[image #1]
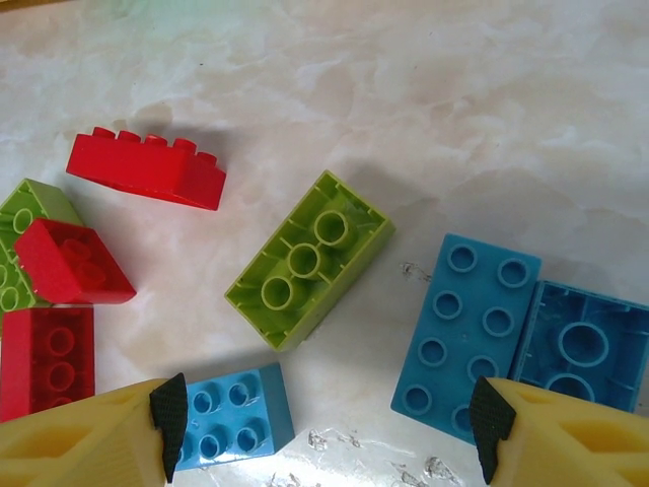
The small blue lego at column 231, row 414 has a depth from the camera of 15.4 centimeters.
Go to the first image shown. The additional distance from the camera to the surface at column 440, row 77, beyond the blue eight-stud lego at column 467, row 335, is 3.7 centimeters.
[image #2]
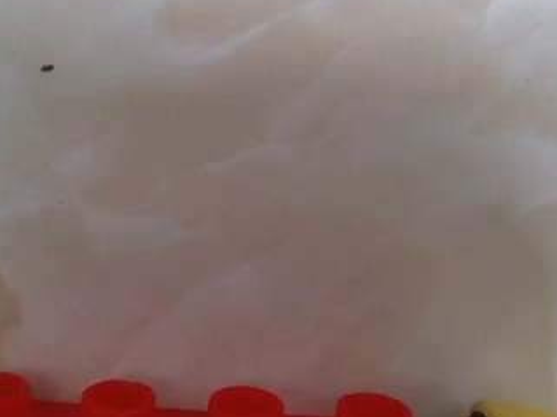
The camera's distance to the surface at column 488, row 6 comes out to 8.9 centimeters.
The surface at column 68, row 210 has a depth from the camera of 8.8 centimeters.
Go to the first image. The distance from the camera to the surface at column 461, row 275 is 13.3 centimeters.
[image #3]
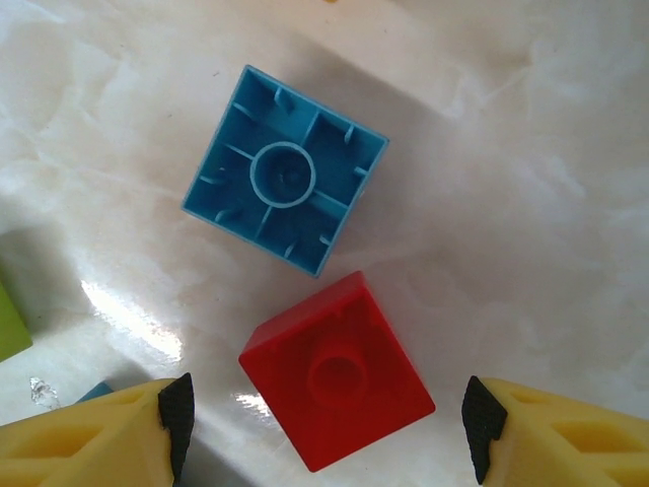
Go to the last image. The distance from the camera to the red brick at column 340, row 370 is 8.9 centimeters.
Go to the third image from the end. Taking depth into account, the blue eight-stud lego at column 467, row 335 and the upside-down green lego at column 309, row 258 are 6.4 centimeters apart.
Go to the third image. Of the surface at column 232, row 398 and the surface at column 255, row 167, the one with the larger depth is the surface at column 232, row 398.
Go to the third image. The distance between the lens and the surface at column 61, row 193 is 10.5 centimeters.
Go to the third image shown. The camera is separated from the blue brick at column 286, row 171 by 9.3 centimeters.
